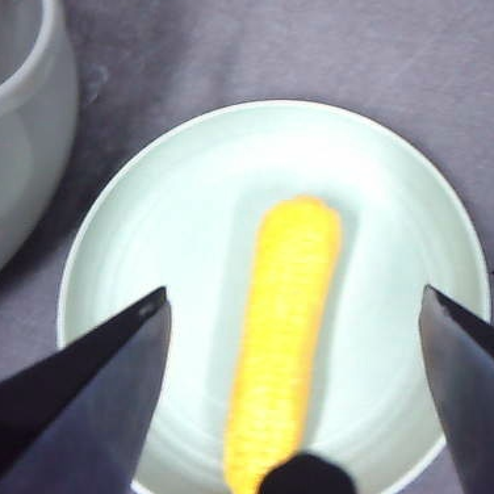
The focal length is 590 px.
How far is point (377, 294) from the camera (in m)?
0.30
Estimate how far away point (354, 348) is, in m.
0.29
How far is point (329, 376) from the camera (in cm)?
28.5
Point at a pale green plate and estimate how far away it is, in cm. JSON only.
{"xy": [174, 222], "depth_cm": 31.3}
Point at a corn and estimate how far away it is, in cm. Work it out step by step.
Pixel: (300, 234)
Edge pixels: (242, 345), (313, 356)
Span in the image = √((313 − 242)² + (356 − 345)²) = 72 px
True span ≈ 3.2 cm
Depth = focal length × true span / span in the image = 590 × 3.2 / 72 = 26.2 cm
